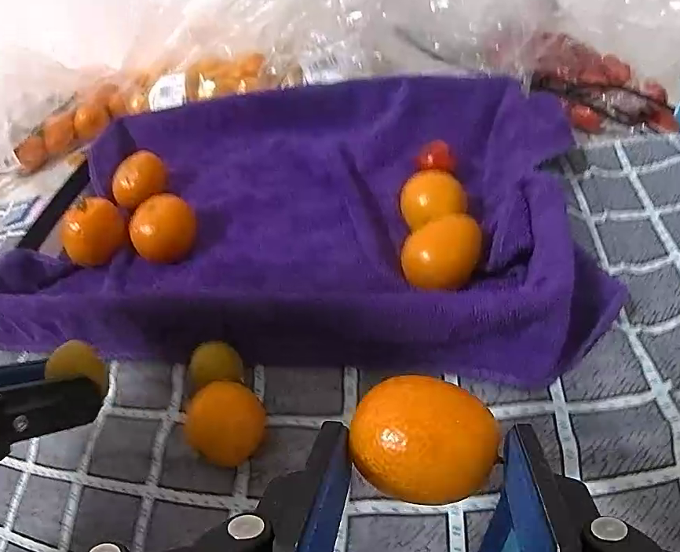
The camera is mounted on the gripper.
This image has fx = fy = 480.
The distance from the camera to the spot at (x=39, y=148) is 43.8 centimetres.
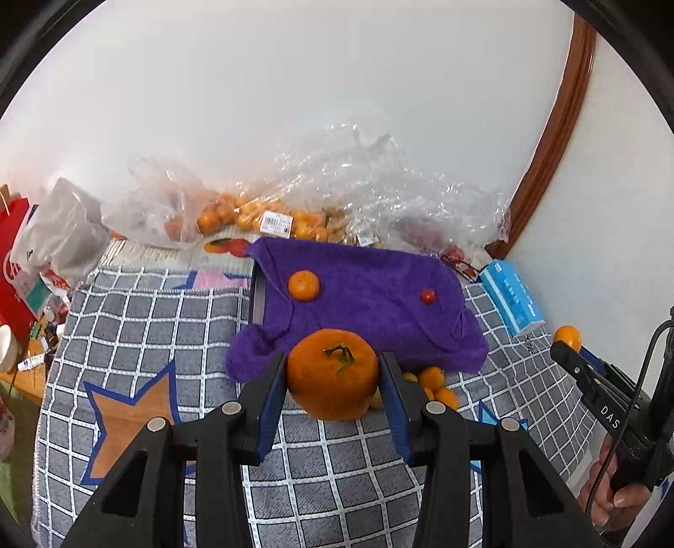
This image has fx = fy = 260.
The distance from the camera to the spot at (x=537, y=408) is 29.9 centimetres.
